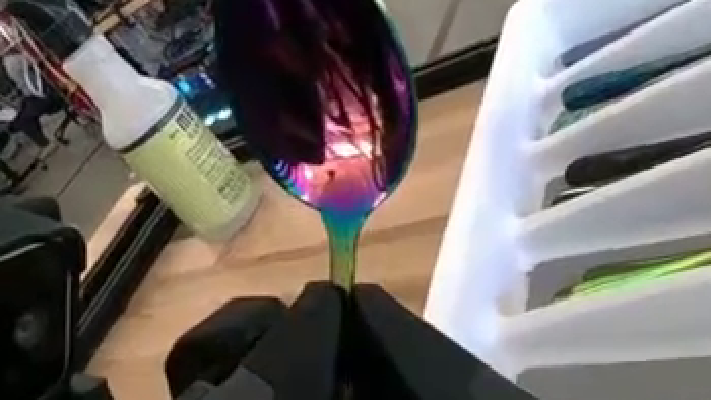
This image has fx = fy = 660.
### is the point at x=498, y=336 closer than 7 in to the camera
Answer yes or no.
no

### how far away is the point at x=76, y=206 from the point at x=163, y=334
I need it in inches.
160.5 in

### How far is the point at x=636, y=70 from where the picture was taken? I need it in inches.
14.9 in

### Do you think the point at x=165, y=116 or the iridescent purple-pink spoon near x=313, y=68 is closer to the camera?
the iridescent purple-pink spoon near x=313, y=68

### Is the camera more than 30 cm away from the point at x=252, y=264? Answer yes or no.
yes

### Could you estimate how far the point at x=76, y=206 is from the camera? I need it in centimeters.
419.5 cm

